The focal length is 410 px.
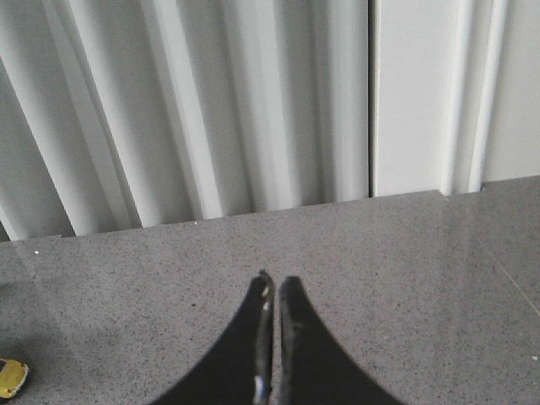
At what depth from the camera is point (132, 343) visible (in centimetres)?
51.9

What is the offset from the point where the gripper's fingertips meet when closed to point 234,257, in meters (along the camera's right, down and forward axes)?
(-0.060, 0.068, 0.524)

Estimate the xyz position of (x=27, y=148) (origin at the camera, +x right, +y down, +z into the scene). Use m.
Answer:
(-0.410, -0.075, 0.696)

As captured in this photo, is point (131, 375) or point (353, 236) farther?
point (353, 236)

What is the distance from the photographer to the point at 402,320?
49.6 cm

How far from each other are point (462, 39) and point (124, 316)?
24.10 inches

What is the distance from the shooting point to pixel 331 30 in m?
0.613

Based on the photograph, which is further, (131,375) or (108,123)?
(108,123)

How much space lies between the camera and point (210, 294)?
22.78 inches

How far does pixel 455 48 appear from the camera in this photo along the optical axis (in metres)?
0.614

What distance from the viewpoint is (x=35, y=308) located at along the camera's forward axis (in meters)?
0.598

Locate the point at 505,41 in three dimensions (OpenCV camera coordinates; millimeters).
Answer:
(340, -222, 610)

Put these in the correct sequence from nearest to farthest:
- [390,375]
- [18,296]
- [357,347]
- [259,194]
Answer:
1. [390,375]
2. [357,347]
3. [18,296]
4. [259,194]

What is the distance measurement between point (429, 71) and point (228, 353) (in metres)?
0.646

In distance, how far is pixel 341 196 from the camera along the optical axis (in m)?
0.752

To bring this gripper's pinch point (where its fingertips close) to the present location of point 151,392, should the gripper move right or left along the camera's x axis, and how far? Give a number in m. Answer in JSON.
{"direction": "left", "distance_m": 0.134}

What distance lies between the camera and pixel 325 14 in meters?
0.605

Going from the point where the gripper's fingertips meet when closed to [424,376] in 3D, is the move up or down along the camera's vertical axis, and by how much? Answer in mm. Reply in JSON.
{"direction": "down", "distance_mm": 157}

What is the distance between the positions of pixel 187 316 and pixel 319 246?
22.1cm

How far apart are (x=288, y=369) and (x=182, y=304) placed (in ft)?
1.727

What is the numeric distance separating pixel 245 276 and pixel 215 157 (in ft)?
0.706

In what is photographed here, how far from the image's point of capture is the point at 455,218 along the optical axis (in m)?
0.655

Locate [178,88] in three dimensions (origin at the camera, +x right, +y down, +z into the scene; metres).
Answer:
(-0.149, -0.166, 0.651)

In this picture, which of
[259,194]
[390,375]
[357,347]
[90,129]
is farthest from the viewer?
[259,194]

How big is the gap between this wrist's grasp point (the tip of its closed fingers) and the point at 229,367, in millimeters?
46

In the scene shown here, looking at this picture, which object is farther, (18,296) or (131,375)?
(18,296)

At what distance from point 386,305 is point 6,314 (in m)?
0.529
